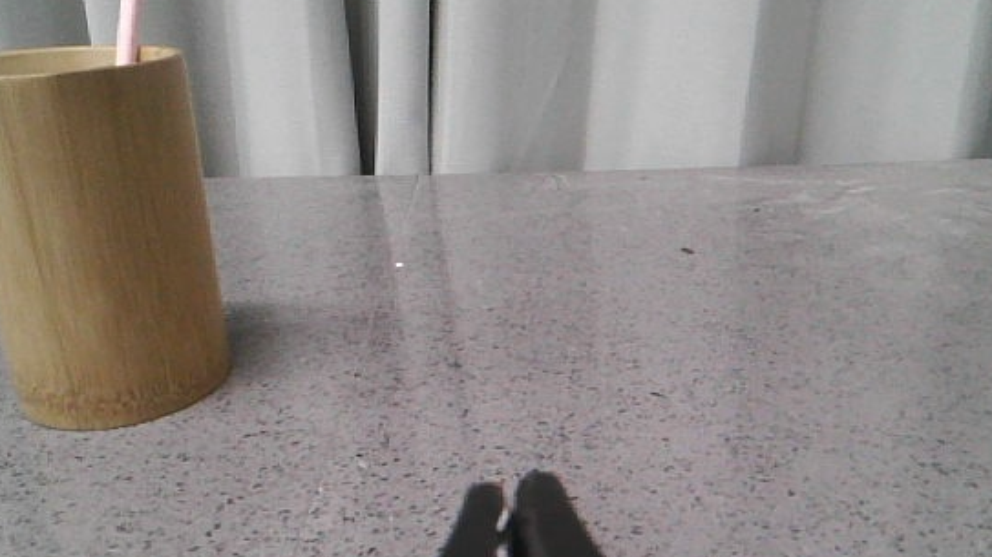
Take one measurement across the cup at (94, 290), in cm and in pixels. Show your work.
Real size ≈ 14.8 cm
Opposite edges: (54, 48), (117, 426)
Size in the image = √((117 − 54)² + (426 − 48)²) = 383 px
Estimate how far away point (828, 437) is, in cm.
31.6
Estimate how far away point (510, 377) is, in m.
0.366
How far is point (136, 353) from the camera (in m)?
0.324
